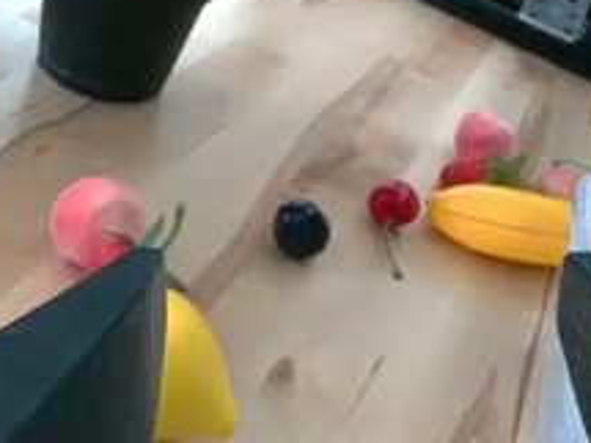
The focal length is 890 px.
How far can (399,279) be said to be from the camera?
0.418 m

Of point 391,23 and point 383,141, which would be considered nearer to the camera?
point 383,141

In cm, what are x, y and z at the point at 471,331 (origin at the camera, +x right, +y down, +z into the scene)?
(7.8, 4.8, 40.2)

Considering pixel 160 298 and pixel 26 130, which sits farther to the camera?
pixel 26 130

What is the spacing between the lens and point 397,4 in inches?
28.70

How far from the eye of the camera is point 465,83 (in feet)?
2.082

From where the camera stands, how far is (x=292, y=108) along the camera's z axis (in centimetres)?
52.0

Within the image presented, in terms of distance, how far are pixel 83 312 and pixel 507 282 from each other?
379 millimetres

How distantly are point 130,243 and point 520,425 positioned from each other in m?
0.170

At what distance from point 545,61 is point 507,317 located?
37.9 centimetres

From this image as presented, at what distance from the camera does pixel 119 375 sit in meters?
0.086

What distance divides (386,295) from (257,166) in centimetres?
10.0

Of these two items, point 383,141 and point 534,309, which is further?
point 383,141

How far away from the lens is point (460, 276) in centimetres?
43.5

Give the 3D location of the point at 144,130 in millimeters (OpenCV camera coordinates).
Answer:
(-77, -46, 449)

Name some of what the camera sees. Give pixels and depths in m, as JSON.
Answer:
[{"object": "banana", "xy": [498, 224], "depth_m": 0.438}]

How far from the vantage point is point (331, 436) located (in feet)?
1.068

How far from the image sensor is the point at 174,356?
10.70 inches
